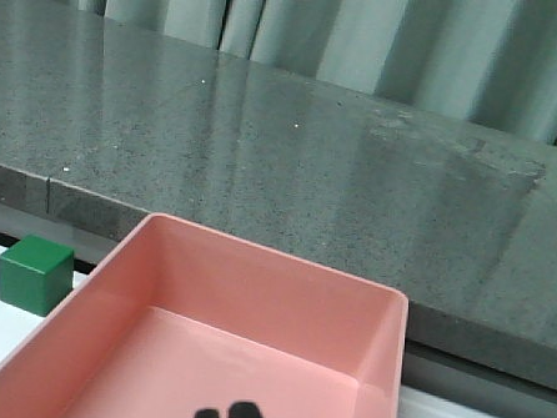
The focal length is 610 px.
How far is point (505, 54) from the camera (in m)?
1.014
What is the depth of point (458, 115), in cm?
107.4
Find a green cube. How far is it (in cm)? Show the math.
Location: (35, 268)
Edges: (36, 236), (36, 313)
Size in the image = 313 - 236 = 77 px
Physical size ≈ 7.4 cm
Distance = focal length · physical size / size in the image = 610 · 7.4 / 77 = 58.6 cm
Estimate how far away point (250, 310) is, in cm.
57.1
